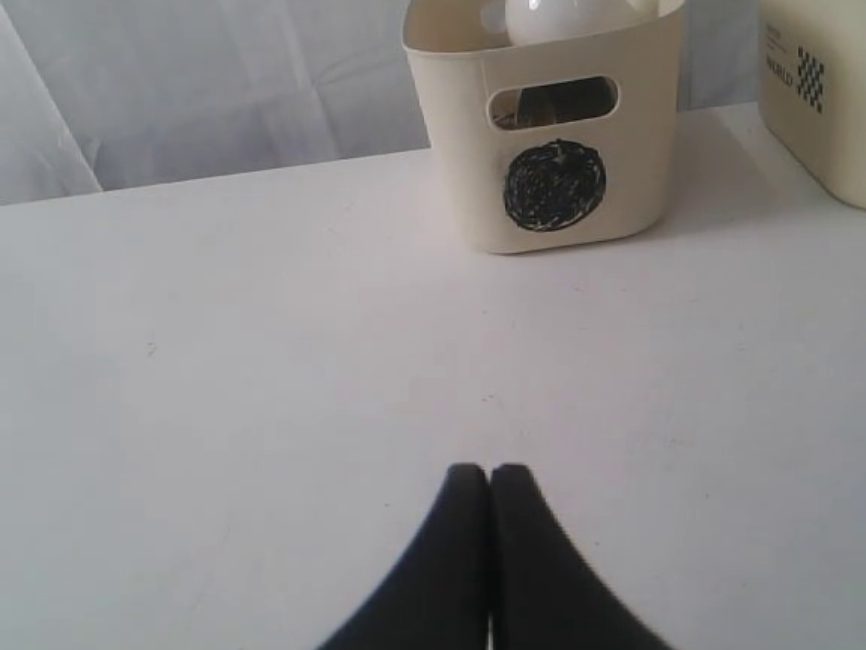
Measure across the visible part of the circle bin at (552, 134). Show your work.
Physical span ≈ 15.9 cm
Edges: (426, 123), (675, 123)
Apparent span = 675 − 426 = 249 px
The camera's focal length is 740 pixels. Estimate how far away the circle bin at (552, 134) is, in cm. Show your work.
Distance = focal length × physical span / apparent span = 740 × 15.9 / 249 = 47.3 cm
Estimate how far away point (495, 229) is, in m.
0.50
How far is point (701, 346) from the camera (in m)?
0.41
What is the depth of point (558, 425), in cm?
36.9
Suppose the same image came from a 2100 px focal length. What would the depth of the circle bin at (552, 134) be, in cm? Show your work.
Distance = focal length × physical span / apparent span = 2100 × 15.9 / 249 = 134.1 cm
